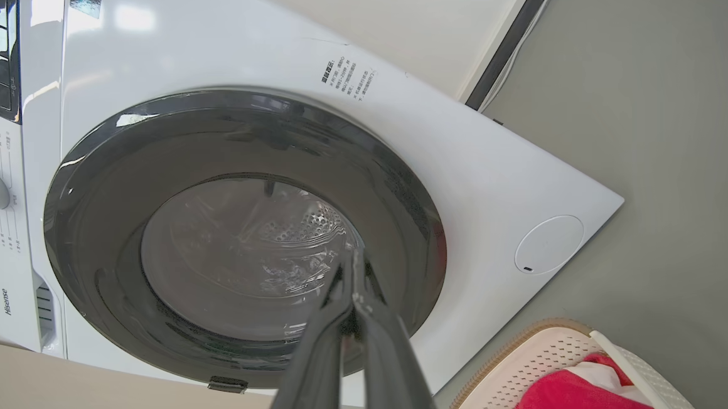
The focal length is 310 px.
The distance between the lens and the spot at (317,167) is 30 cm.
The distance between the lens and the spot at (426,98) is 30 cm.
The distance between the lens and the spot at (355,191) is 31 cm.
